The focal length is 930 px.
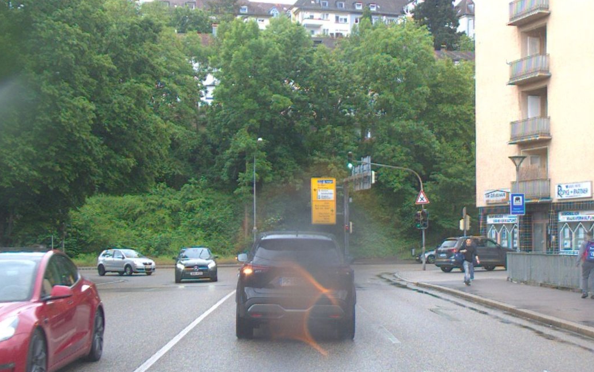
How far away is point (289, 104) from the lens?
247 ft

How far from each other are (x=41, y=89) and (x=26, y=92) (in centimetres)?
170

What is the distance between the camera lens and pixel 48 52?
39.8 meters

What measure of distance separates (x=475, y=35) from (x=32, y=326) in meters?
44.7

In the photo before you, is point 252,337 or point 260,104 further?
point 260,104

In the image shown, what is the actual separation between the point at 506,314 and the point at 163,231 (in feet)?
199

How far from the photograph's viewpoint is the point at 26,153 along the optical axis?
127ft

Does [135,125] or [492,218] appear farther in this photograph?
[492,218]

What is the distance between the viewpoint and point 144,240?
255ft

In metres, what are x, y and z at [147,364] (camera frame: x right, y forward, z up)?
(-1.79, 11.03, -2.03)

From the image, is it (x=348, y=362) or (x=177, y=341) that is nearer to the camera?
(x=348, y=362)

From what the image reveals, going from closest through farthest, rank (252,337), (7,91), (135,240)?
(252,337)
(7,91)
(135,240)

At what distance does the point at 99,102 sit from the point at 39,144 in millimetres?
3602

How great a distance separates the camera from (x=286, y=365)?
1088cm

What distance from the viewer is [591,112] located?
41598 millimetres

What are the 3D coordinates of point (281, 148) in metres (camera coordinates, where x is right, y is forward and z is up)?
(-1.31, 79.64, 3.04)

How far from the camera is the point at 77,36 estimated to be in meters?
40.2

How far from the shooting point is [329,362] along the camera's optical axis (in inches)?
446

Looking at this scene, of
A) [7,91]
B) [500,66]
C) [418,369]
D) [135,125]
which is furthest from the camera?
[500,66]

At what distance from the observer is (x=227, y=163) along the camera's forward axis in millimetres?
79860

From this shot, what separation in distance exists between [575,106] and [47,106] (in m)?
23.5

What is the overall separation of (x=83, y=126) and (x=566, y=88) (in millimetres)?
21992

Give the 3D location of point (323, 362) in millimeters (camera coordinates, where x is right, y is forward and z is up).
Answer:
(322, 11199, -2045)
